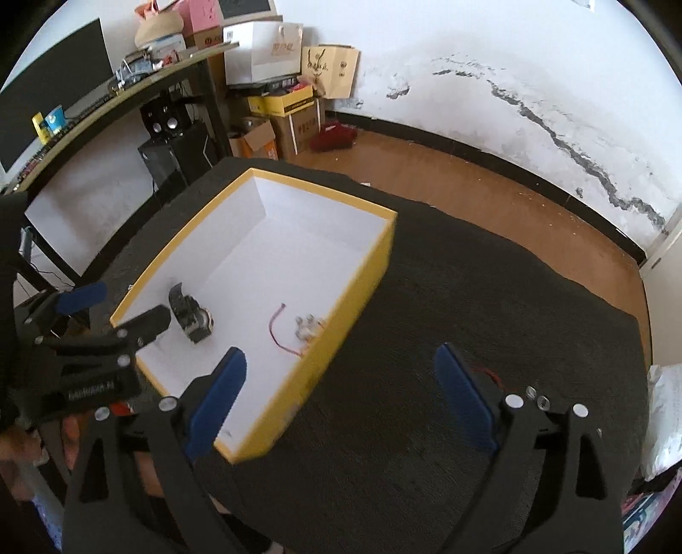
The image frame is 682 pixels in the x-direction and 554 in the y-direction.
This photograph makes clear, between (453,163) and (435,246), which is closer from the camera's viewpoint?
(435,246)

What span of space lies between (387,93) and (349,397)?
1584 mm

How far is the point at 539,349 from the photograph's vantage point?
29.9 cm

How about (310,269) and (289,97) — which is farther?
(289,97)

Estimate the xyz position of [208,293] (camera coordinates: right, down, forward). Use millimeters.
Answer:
(-208, 23, 367)

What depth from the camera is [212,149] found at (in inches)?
38.42

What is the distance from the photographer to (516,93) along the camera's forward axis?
849 mm

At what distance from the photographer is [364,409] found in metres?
0.280

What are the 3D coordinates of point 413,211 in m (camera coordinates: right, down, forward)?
(0.129, -0.124, 0.454)

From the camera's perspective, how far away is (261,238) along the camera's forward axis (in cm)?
42.1

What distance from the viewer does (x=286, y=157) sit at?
1.325m

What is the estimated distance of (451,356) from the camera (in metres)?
0.099

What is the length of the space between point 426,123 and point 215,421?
1639 mm

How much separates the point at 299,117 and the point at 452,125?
856 millimetres

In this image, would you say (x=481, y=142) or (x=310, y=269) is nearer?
(x=310, y=269)

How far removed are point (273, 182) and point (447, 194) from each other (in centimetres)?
104.4

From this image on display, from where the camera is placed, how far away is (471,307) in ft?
1.132
